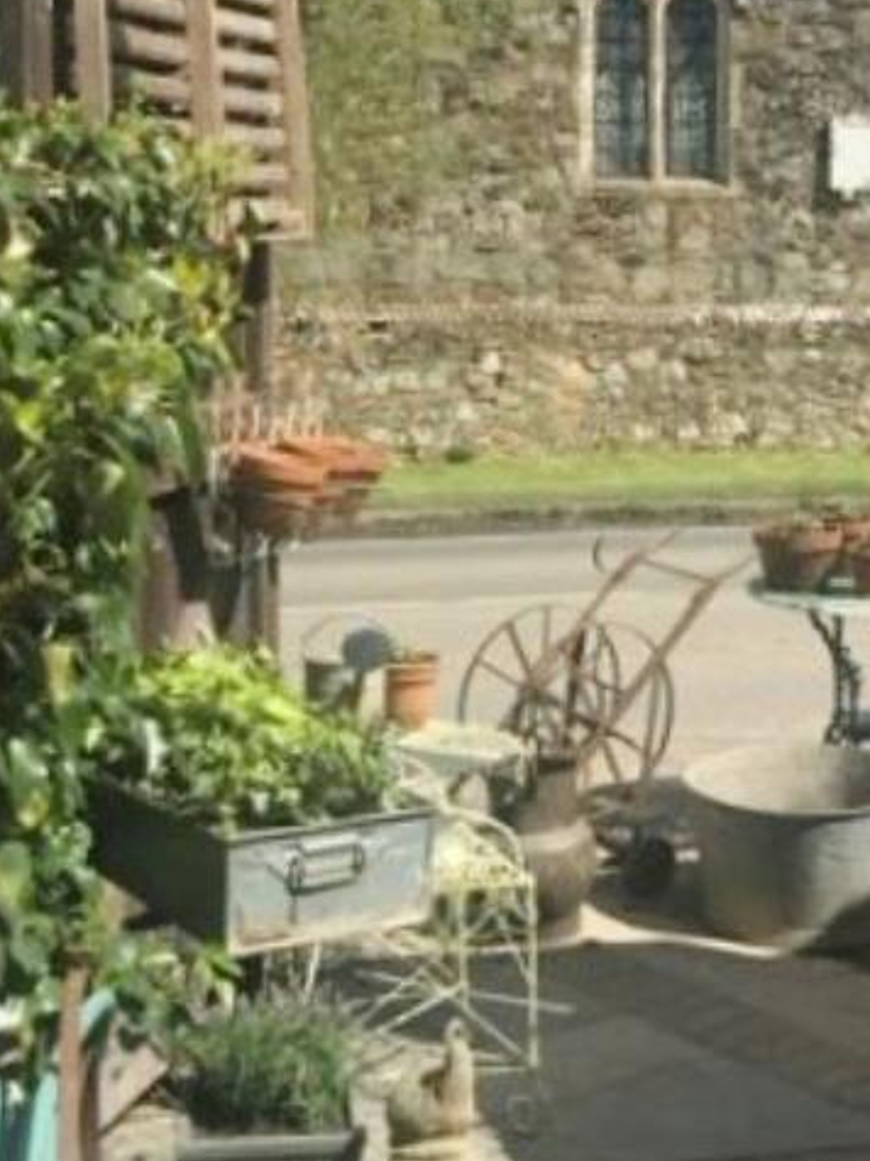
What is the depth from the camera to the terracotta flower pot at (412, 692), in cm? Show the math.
Edge pixels: (411, 652), (411, 732)
Actual size across the line of sight ≈ 33.2 cm
Size in pixels = 732 - 652 = 80 px
Focal length ≈ 2130 px
Depth = focal length * actual size / size in pixels = 2130 * 33.2 / 80 = 884.0 cm
